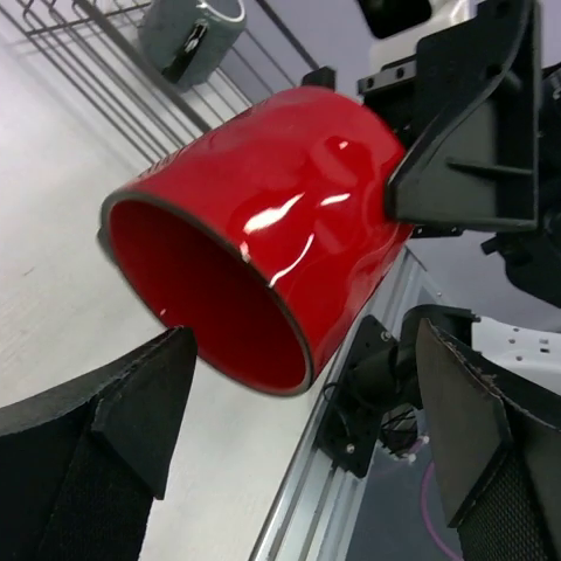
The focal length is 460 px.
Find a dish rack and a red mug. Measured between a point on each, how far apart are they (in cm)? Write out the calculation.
Dish rack: pixel (87, 37), depth ≈ 46.6 cm
Red mug: pixel (255, 240), depth ≈ 12.4 cm
Difference in the image plane ≈ 33.3 cm
Depth difference = 46.6 - 12.4 = 34.2 cm
Total distance = √(difference in the image plane² + depth difference²) = √(33.3² + 34.2²) = 47.7 cm
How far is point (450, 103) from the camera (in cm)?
18.4
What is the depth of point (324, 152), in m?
0.145
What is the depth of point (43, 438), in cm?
7.8
